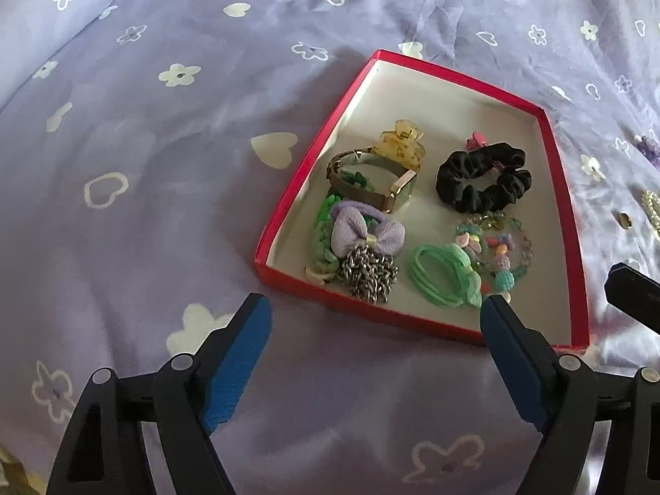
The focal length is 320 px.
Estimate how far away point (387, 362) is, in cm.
14.5
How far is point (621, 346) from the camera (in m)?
0.176
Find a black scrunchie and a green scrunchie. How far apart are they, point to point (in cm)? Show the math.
Black scrunchie: pixel (513, 182), depth ≈ 23.5 cm
Green scrunchie: pixel (448, 256), depth ≈ 19.4 cm
Offset in the image plane ≈ 8.3 cm
Depth offset = 23.5 − 19.4 = 4.1 cm
Distance = √(offset in the image plane² + depth offset²) = √(8.3² + 4.1²) = 9.3 cm
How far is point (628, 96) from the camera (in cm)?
49.1
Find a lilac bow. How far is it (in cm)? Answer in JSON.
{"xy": [349, 235], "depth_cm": 18.1}
